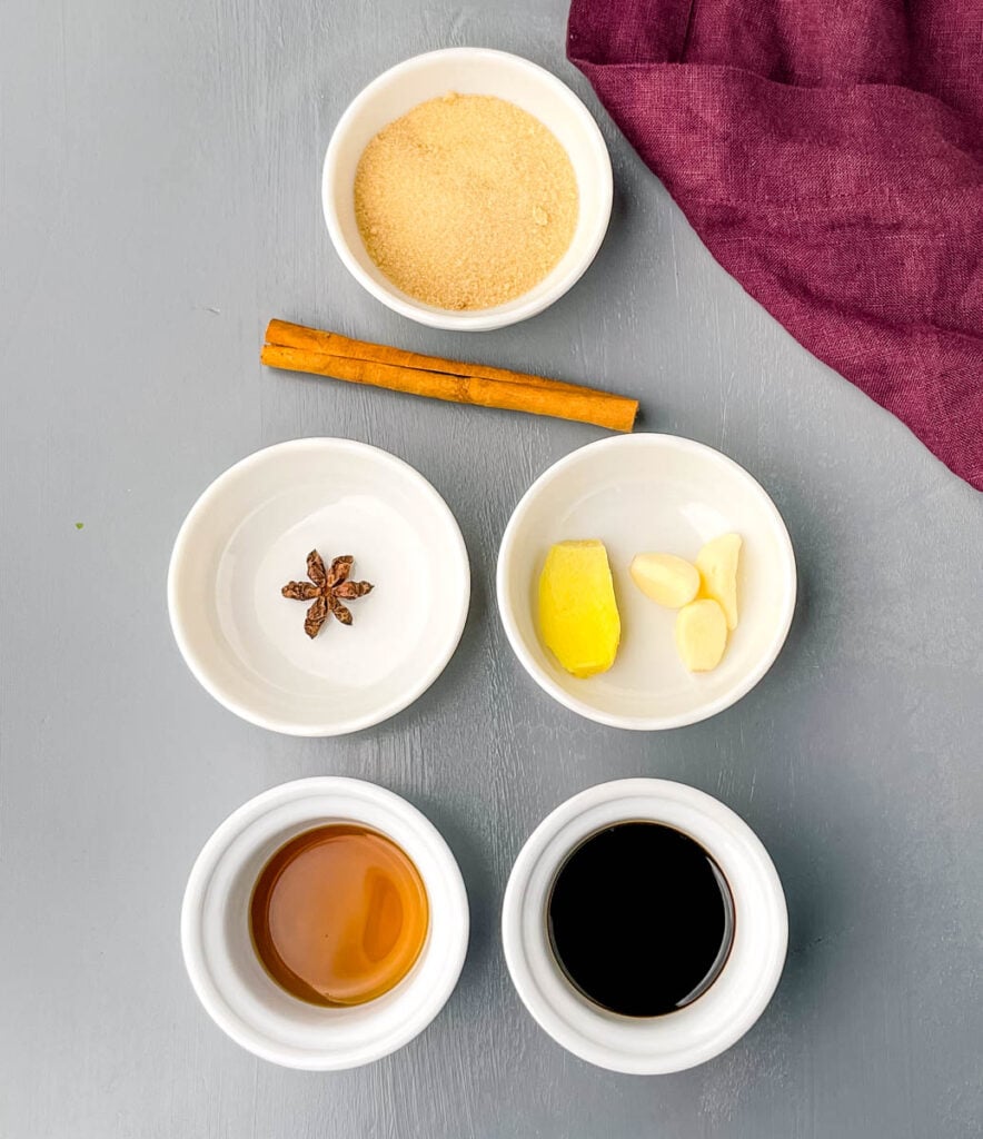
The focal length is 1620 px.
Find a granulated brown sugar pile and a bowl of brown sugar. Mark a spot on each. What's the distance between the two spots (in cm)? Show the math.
Granulated brown sugar pile: at (465, 201), depth ≈ 37.4 cm
Bowl of brown sugar: at (466, 189), depth ≈ 37.5 cm
Gap across the image ≈ 0.3 cm
Depth gap = 37.5 − 37.4 = 0.1 cm
Distance = √(gap across the image² + depth gap²) = √(0.3² + 0.1²) = 0.3 cm
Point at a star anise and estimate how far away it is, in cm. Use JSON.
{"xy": [326, 591], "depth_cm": 37.5}
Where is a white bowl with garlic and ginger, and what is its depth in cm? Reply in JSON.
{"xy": [647, 581], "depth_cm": 37.2}
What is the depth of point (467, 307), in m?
0.374
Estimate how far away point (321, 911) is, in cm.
37.1
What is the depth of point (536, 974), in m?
0.351
